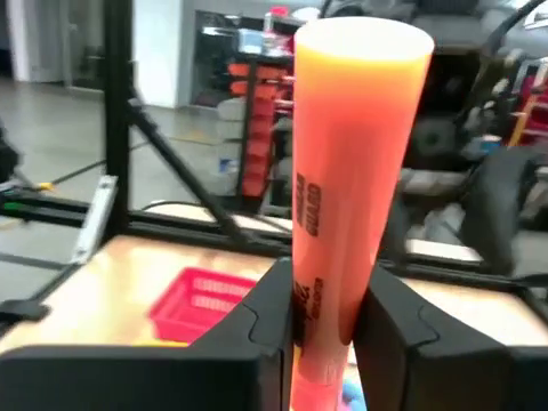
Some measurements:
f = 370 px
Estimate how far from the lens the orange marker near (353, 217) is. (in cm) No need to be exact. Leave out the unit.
6
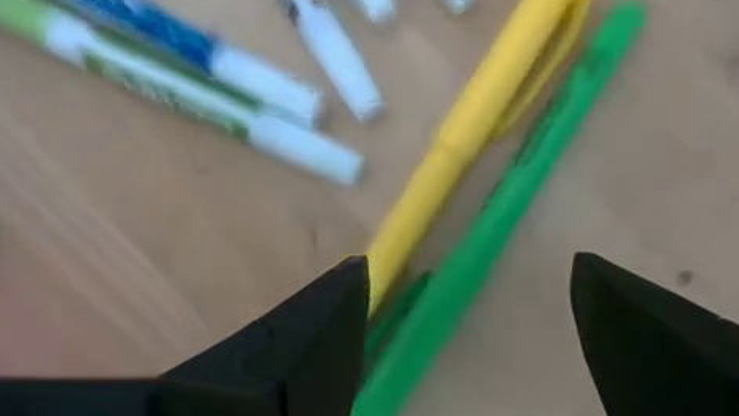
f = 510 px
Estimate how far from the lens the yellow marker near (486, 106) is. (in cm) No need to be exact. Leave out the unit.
12
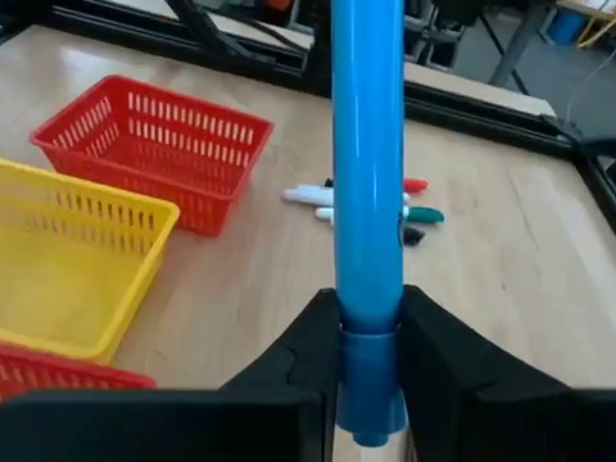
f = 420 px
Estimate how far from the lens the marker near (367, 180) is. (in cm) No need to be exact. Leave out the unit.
9
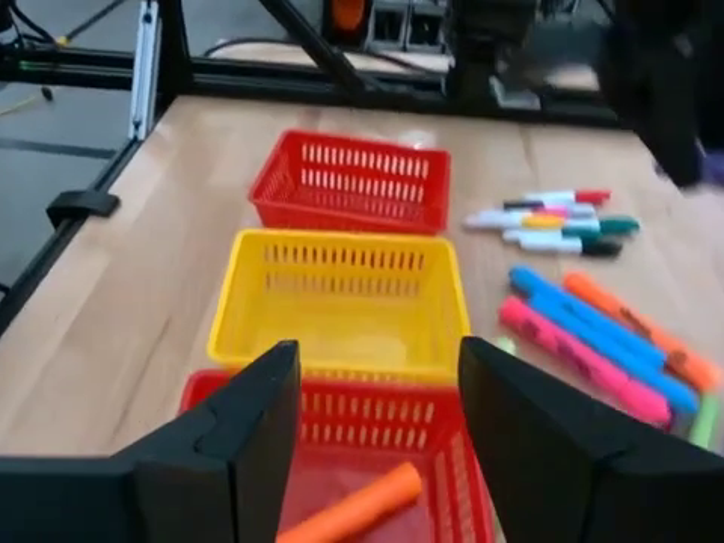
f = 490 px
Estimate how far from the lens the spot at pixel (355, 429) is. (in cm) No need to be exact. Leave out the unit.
28
